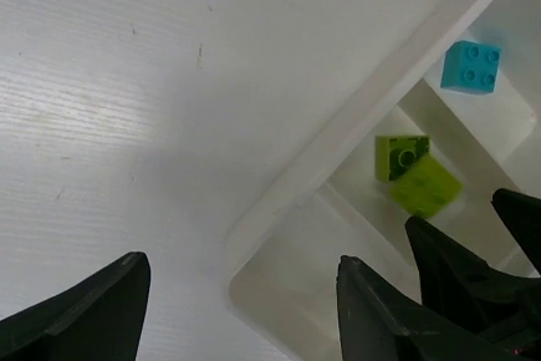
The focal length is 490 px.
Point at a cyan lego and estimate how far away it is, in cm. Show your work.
Position in the image: (471, 62)
Endpoints: (444, 62), (496, 72)
Apparent size = sqrt((496 - 444)**2 + (72 - 62)**2) = 53 px
Actual size ~ 3.7 cm
Distance = focal length * actual size / apparent size = 490 * 3.7 / 53 = 34.2 cm
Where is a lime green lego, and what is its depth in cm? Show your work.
Position in the image: (427, 187)
Endpoints: (406, 210), (445, 170)
Apparent size = sqrt((445 - 406)**2 + (210 - 170)**2) = 56 px
Actual size ~ 3.9 cm
Distance = focal length * actual size / apparent size = 490 * 3.9 / 56 = 34.1 cm
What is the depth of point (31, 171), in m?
0.324
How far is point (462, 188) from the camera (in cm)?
37.7
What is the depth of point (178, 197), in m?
0.344
